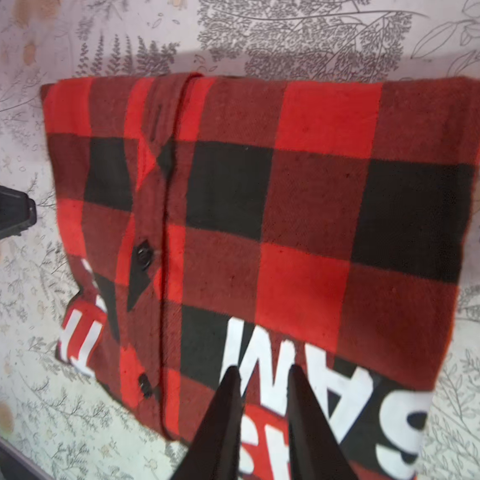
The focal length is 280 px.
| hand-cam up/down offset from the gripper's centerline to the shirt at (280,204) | Up by 3.6cm |
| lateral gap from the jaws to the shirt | Right by 0.9cm |
